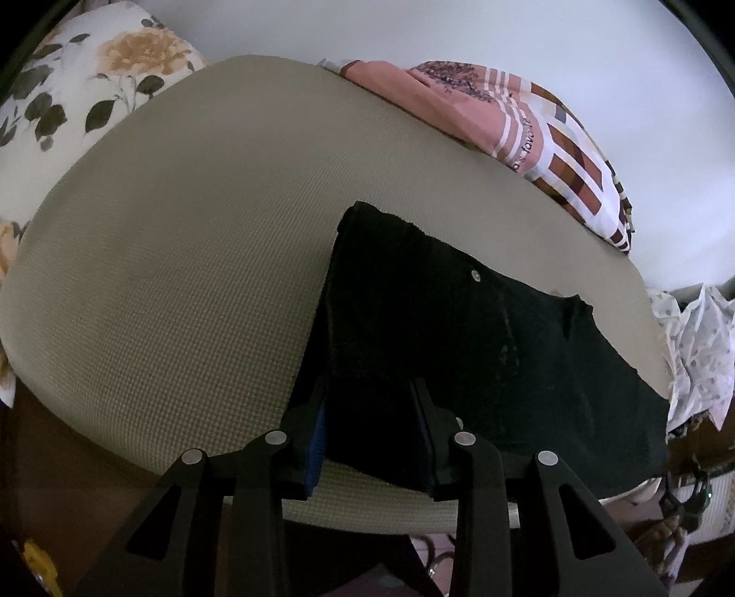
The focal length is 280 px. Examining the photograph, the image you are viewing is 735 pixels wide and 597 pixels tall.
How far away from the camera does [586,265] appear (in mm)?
370

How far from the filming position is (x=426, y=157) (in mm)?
317

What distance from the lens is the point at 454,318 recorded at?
18.2 centimetres

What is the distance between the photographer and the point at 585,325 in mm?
262

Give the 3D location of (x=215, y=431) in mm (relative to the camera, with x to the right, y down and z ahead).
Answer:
(-89, 71, 136)

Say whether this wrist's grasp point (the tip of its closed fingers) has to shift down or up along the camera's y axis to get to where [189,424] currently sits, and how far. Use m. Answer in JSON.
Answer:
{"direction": "down", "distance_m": 0.032}

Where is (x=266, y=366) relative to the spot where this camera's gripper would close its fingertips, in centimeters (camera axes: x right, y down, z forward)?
(-6.2, 0.0, 3.2)

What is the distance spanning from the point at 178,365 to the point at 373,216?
0.16 metres

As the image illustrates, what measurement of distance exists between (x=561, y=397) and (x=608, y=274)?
1.275ft

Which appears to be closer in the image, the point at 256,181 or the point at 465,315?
the point at 465,315

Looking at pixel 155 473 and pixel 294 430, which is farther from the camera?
pixel 155 473

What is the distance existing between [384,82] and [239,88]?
0.733 ft

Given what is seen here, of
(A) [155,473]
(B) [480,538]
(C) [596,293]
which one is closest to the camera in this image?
(B) [480,538]

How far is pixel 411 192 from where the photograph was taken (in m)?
0.27

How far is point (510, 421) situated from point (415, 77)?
481 mm

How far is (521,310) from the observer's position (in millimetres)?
221

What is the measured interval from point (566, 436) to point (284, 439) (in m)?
0.25

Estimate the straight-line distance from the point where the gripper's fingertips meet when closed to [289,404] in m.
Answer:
0.06

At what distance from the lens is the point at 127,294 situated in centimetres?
14.4

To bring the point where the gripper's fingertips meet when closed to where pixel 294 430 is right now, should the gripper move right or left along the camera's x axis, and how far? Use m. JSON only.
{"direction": "left", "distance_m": 0.022}

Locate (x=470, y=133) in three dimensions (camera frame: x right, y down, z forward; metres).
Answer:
(0.154, -0.265, 0.344)

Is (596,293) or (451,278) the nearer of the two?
(451,278)

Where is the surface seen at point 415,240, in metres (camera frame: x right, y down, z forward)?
(0.032, -0.048, 0.187)

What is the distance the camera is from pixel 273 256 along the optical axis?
7.63 inches

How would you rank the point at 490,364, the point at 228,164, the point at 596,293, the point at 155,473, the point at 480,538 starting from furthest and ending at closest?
the point at 596,293
the point at 228,164
the point at 490,364
the point at 155,473
the point at 480,538

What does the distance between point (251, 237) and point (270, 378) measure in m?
0.10

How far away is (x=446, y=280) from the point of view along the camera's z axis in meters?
0.19
